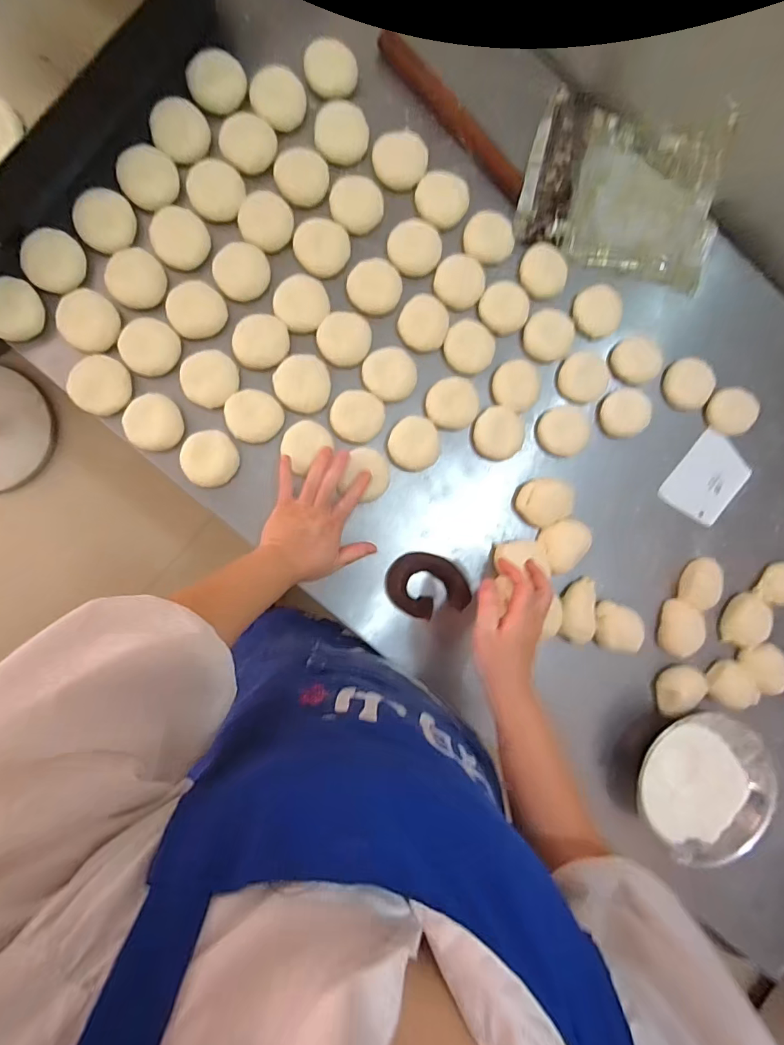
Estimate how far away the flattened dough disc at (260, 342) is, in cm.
57.3
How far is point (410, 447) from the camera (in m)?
0.589
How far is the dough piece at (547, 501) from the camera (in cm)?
61.5
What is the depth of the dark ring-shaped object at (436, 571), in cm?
59.5
